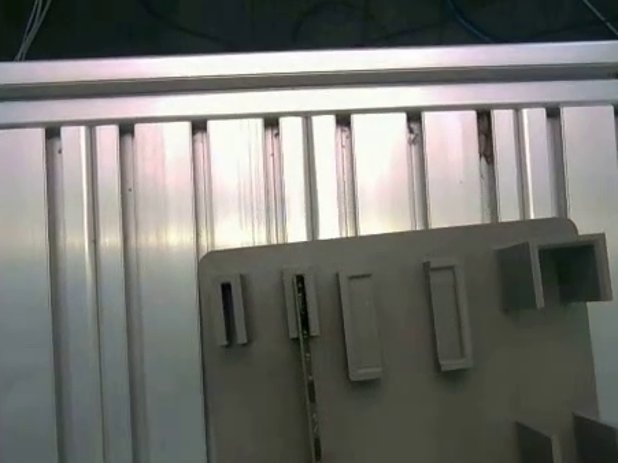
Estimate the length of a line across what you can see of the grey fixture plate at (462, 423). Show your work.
Physical size ≈ 20.8 cm
Opposite edges: (210, 431), (593, 389)
Size in the image = √((593 − 210)² + (431 − 389)²) = 385 px
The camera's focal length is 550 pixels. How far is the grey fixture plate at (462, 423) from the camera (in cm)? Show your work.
Depth = focal length × physical size / size in the image = 550 × 20.8 / 385 = 29.7 cm
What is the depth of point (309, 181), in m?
0.300
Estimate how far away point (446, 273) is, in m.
0.284
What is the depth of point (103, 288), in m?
0.294
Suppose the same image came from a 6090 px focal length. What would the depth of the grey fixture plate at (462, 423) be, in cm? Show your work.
Depth = focal length × physical size / size in the image = 6090 × 20.8 / 385 = 329.0 cm
